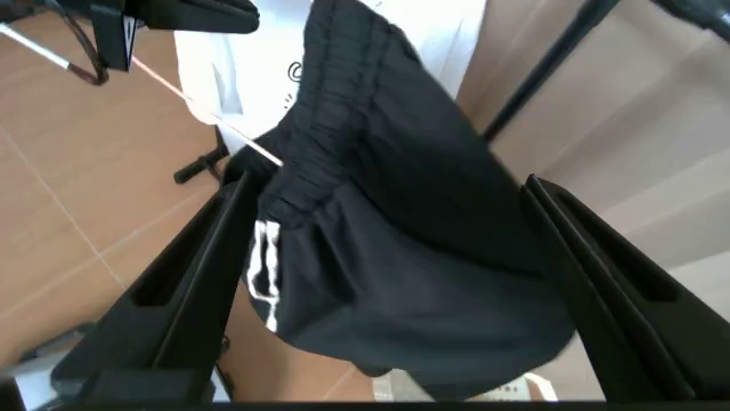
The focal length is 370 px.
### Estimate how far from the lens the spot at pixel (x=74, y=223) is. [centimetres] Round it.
124 cm

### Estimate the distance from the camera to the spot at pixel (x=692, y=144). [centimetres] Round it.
56 cm

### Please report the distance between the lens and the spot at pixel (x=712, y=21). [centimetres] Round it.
27 cm

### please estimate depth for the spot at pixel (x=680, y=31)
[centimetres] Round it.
51 cm

